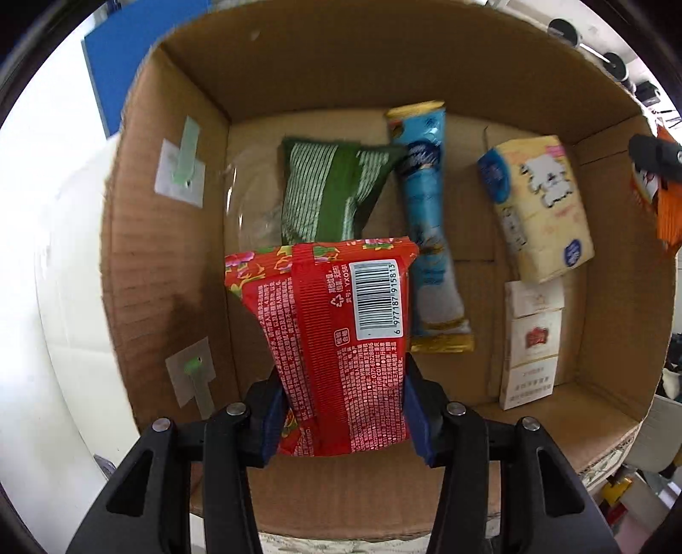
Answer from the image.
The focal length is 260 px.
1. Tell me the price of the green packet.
I can't tell its price from the photo.
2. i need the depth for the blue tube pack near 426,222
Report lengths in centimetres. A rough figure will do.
15
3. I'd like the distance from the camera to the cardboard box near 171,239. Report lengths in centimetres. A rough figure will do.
12
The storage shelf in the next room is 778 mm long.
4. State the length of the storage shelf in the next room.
The storage shelf in the next room is 778 mm long.
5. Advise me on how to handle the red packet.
Grip it gently by its sides so the wrapper doesn't tear and the contents aren't crushed.
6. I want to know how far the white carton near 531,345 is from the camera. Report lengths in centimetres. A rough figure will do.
16
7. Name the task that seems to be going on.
moving packaged items into or out of a box
